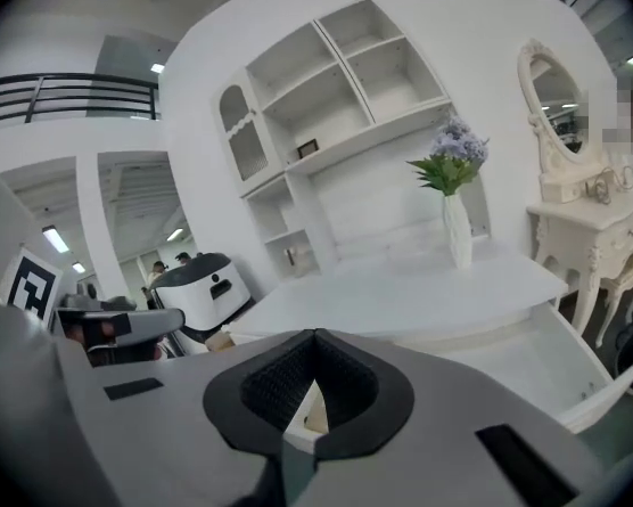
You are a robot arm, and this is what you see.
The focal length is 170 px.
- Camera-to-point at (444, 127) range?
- 29.2 centimeters
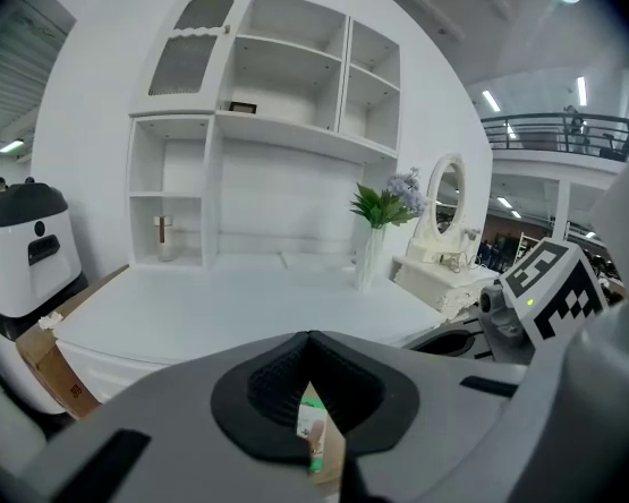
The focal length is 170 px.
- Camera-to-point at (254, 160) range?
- 67.0 centimeters
